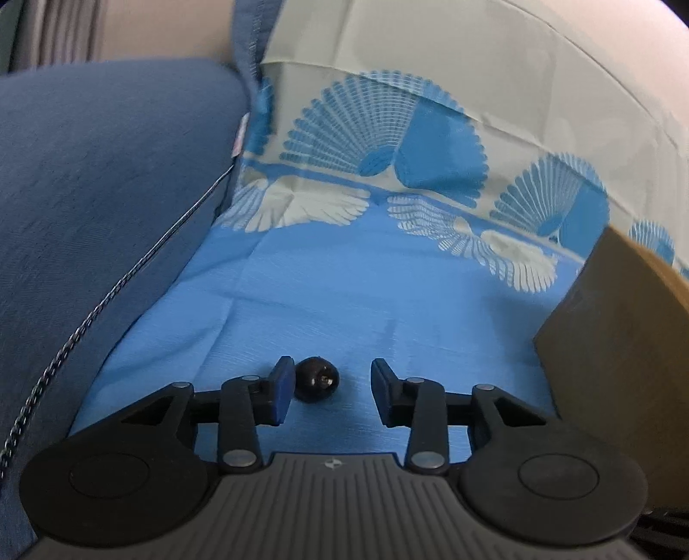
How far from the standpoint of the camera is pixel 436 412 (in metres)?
0.08

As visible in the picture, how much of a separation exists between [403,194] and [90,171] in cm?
36.9

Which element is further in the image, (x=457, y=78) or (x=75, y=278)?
(x=457, y=78)

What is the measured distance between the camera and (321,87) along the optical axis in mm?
336

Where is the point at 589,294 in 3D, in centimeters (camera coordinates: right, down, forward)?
(20.4, 0.5, 19.9)

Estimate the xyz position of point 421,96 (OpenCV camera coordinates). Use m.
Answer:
(0.110, -0.244, 0.347)

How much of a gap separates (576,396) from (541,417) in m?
0.18

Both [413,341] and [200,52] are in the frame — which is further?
[200,52]

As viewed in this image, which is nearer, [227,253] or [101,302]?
[101,302]

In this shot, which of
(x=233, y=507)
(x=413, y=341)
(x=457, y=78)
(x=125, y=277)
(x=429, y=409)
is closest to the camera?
(x=233, y=507)

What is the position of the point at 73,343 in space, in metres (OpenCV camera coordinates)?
(-0.136, 0.029, 0.124)

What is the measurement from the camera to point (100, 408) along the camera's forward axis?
0.13 metres

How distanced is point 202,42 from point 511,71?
561 mm

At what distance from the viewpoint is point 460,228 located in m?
0.41

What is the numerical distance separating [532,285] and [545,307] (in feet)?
0.12

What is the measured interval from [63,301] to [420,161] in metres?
0.40

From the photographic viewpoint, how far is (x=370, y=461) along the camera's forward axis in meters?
0.06

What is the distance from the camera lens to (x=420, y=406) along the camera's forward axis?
0.09 m

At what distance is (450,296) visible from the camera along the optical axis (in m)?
0.28

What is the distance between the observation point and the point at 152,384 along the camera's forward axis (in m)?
0.15

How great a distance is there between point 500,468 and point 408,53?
1.425 ft

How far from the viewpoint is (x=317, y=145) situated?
0.38m

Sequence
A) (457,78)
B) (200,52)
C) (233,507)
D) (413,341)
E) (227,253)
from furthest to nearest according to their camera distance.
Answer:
1. (200,52)
2. (457,78)
3. (227,253)
4. (413,341)
5. (233,507)
